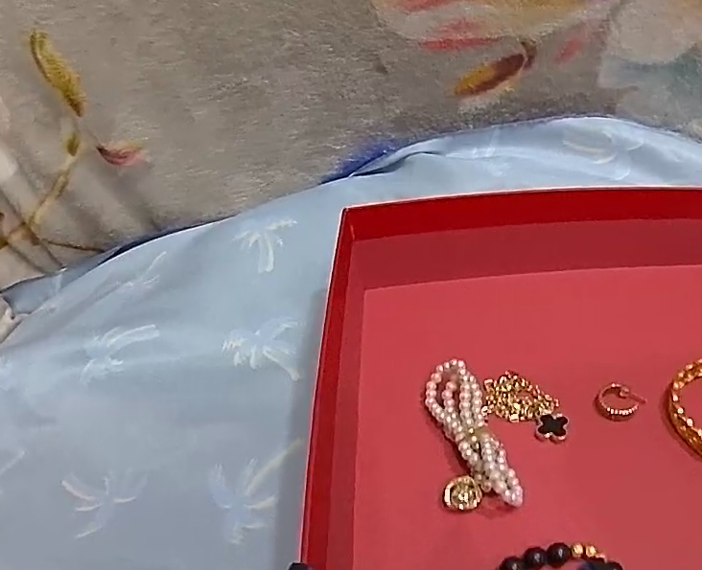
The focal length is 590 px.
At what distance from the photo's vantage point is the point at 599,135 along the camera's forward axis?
1.125 feet

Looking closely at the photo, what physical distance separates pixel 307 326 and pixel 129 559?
0.151 meters

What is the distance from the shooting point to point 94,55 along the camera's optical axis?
0.354 metres

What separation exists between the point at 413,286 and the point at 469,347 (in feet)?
0.178

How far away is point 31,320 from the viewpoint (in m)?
0.374

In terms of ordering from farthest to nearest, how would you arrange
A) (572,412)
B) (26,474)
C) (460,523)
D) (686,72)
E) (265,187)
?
1. (265,187)
2. (686,72)
3. (26,474)
4. (572,412)
5. (460,523)

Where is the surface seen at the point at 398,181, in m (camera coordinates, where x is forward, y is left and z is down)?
(0.374, -0.029, -0.067)

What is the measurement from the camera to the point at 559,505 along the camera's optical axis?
0.607 feet

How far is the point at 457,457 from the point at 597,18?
0.910 ft

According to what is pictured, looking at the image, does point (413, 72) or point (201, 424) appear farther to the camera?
point (413, 72)

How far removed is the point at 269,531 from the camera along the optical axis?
0.683 ft

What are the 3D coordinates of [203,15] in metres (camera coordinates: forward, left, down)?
(0.340, 0.097, -0.174)

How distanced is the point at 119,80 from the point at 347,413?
290 mm

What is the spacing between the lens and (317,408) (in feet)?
0.589

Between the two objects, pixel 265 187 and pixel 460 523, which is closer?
pixel 460 523

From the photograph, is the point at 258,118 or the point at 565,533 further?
the point at 258,118

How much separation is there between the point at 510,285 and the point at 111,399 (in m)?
0.214

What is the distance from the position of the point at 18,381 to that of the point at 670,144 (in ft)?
1.374

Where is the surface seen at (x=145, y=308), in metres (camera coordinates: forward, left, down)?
(0.339, 0.123, 0.010)

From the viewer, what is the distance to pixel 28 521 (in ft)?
0.761

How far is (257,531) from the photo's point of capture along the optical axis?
0.684ft

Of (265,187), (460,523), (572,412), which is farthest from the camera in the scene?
(265,187)

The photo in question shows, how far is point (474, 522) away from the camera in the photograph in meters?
0.187
